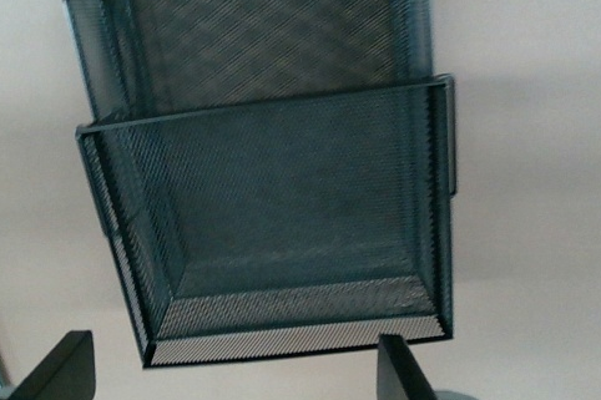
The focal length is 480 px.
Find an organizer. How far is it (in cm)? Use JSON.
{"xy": [267, 146], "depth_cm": 47.5}
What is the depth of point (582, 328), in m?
0.535
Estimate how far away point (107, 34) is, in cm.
38.2
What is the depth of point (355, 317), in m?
0.398
